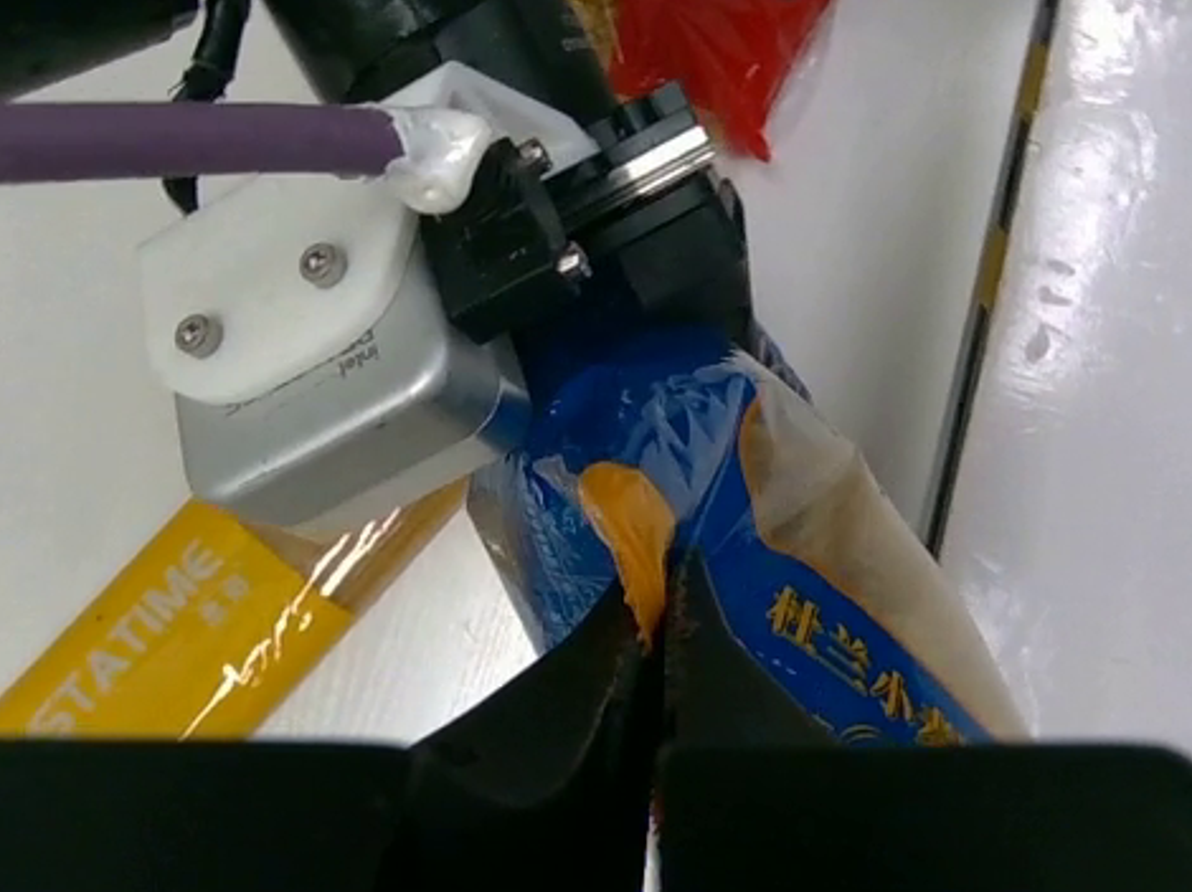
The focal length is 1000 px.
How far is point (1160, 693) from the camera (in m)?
0.44
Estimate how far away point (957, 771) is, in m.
0.03
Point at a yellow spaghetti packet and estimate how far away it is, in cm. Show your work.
Pixel: (148, 627)
Endpoints: (148, 545), (296, 687)
Apparent size = √((296 - 148)² + (687 - 545)²) = 205 px
True size ≈ 8.3 cm
Distance from the camera = focal length · true size / apparent size = 1000 · 8.3 / 205 = 40.5 cm
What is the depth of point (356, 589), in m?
0.41
